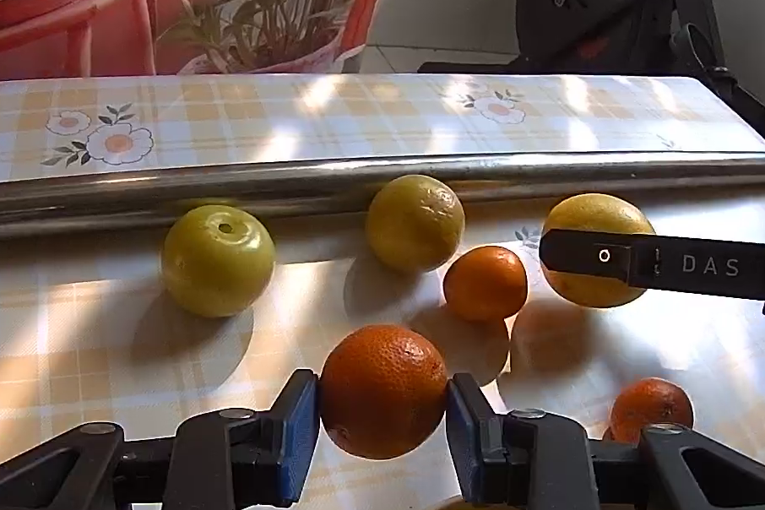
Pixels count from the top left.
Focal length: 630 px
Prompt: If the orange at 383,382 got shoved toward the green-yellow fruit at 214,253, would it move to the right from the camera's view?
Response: No

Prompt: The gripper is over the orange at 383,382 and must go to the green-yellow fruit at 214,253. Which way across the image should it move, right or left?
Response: Left

